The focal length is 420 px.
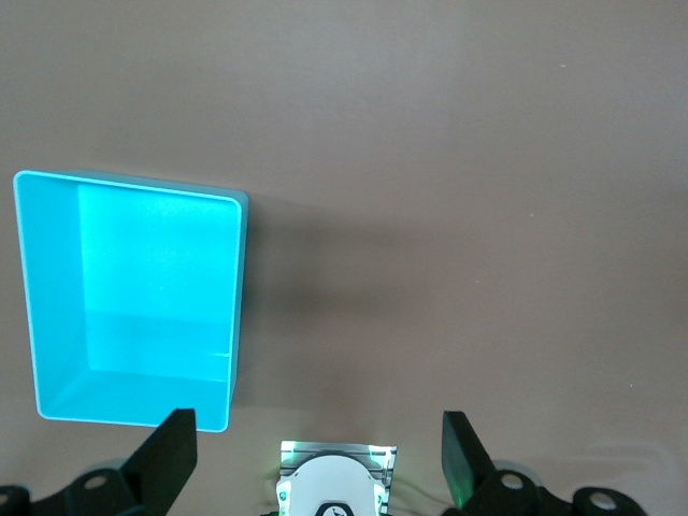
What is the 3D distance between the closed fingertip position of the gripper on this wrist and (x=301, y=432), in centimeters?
56.5

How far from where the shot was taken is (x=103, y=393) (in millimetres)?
574

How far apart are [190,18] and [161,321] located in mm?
400

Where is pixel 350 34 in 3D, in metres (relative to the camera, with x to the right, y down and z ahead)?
(0.004, -0.278, 0.505)

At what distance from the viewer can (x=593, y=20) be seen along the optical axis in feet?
1.691

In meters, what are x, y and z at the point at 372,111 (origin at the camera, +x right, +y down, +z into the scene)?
(0.032, -0.194, 0.534)

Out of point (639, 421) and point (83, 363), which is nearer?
point (83, 363)

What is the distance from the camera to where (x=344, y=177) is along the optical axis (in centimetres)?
55.8

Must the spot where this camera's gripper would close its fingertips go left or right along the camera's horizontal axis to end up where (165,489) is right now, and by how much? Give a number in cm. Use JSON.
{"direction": "left", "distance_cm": 4.5}

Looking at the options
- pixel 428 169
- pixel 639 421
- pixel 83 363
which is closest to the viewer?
pixel 428 169

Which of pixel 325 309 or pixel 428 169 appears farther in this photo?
pixel 325 309

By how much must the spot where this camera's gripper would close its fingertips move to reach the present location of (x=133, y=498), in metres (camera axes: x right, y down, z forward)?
(-0.041, -0.005, -0.065)

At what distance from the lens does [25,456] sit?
665mm

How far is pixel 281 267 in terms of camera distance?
591mm

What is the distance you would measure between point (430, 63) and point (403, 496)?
700 mm

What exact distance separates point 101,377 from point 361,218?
444 mm

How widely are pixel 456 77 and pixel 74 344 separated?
2.052 feet

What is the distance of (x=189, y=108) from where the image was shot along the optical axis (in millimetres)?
521

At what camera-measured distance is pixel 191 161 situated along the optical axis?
21.27 inches

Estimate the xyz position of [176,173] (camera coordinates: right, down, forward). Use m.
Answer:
(-0.224, -0.117, 0.544)

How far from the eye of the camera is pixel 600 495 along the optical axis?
0.318 feet

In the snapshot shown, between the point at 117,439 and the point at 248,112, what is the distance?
1.813ft

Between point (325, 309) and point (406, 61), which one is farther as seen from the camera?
point (325, 309)

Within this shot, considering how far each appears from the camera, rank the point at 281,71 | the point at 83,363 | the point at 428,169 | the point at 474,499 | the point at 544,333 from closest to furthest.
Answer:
the point at 474,499 < the point at 281,71 < the point at 428,169 < the point at 83,363 < the point at 544,333

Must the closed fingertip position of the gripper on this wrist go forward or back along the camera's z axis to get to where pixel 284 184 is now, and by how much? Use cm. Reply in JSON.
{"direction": "forward", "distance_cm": 39.2}

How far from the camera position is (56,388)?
21.43 inches

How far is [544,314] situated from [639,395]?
0.798 feet
